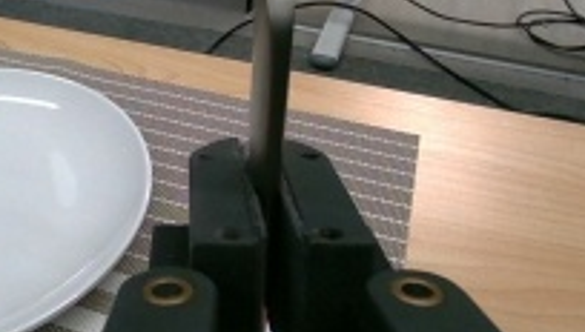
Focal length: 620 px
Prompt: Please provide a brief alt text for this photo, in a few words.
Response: Gripper holding a thin object beside a plate

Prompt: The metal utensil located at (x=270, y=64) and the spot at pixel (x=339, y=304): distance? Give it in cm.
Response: The Euclidean distance from the metal utensil located at (x=270, y=64) to the spot at pixel (x=339, y=304) measures 3.3 cm.

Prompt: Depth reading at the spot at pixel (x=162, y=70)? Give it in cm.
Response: The distance from the camera to the spot at pixel (x=162, y=70) is 39.9 cm.

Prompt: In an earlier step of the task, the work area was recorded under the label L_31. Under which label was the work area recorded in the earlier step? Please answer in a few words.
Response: The label L_31

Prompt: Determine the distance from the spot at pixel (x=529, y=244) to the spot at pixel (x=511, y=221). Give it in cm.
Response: A string stretched from the spot at pixel (x=529, y=244) to the spot at pixel (x=511, y=221) would measure 1.5 cm.

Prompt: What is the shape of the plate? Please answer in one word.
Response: Round

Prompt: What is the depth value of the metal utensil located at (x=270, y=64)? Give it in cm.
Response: From the lens, the metal utensil located at (x=270, y=64) is about 8.6 cm away.

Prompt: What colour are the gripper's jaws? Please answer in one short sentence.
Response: The gripper's jaws are black.

